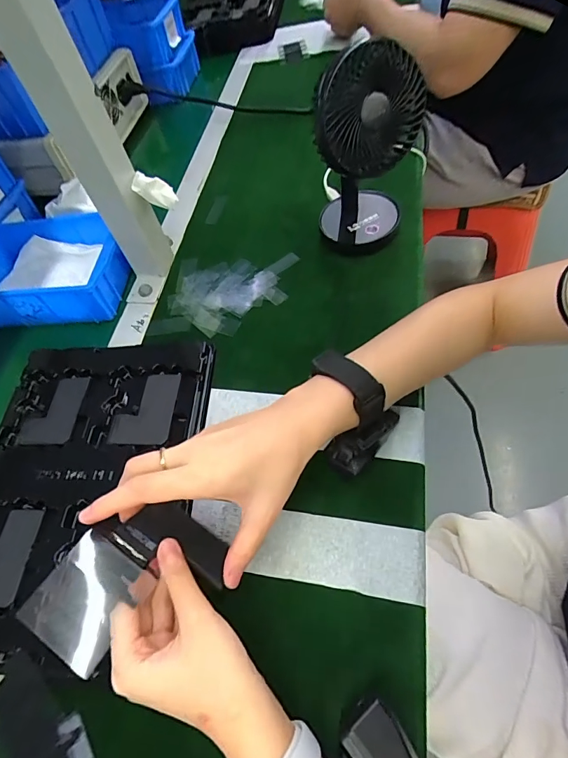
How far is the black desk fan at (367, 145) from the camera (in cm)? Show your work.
Opposite edges: (370, 38), (370, 251)
True size ≈ 23.2 cm
Size in pixels = 251 − 38 = 213 px
Focal length ≈ 420 px
Distance from the camera = focal length × true size ÷ size in pixels = 420 × 23.2 ÷ 213 = 45.7 cm
